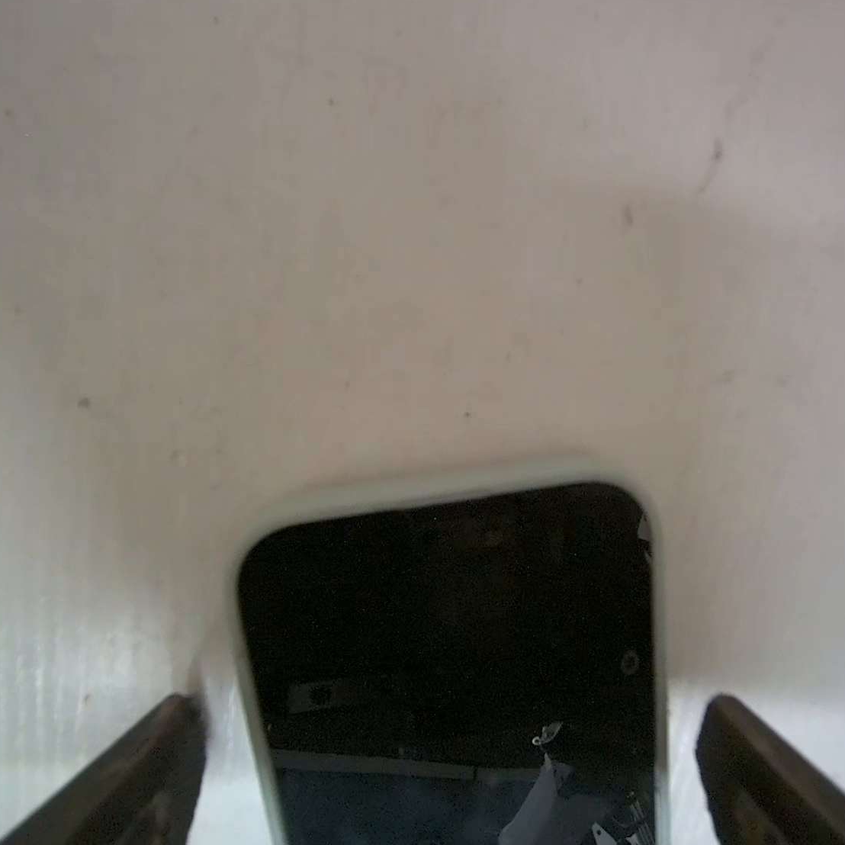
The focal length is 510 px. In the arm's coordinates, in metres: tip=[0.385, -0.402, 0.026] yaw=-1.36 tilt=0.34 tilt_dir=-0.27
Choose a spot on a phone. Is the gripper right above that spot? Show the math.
Phone: pixel (451, 653)
Where the gripper would land: (452, 724)
Offset right in the picture ≈ 0.000 m
Offset up in the picture ≈ 0.014 m
Picture right, in the arm's axes = (cos(yaw), sin(yaw)) = (cos(-1.36), sin(-1.36)) = (0.209, -0.978)
Picture up, in the arm's axes = (-sin(yaw), cos(yaw)) = (0.978, 0.209)
Move = offset right × picture right + offset up × picture up = 0.000 × (0.209, -0.978) + 0.014 × (0.978, 0.209) = (0.014, 0.003) m
New position = tip + move = (0.385, -0.402) + (0.014, 0.003) = (0.399, -0.399) m
Length of the move = √(0.014² + 0.003²) = 0.014 m
Lined up (within 0.02 m)? 0.014 < 0.02, so yes
